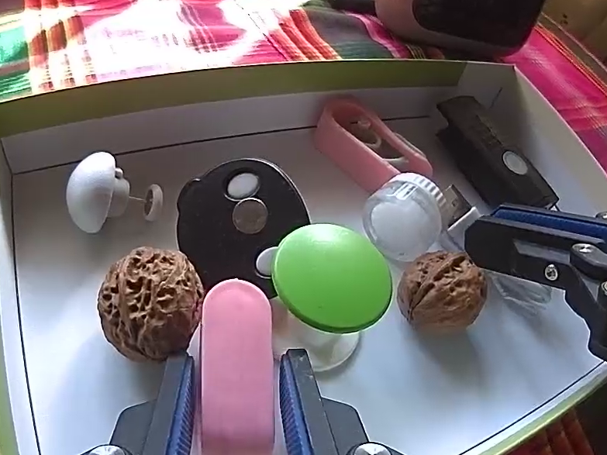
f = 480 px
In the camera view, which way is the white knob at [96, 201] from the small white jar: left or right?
Left

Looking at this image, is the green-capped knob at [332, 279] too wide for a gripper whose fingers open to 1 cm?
Yes

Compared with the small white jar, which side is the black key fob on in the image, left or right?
Left

